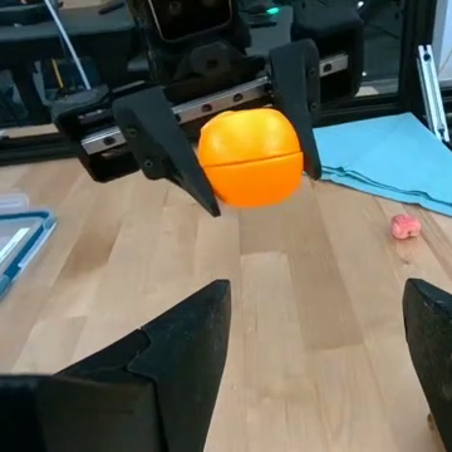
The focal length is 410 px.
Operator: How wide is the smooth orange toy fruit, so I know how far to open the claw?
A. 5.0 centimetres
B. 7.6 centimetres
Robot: A
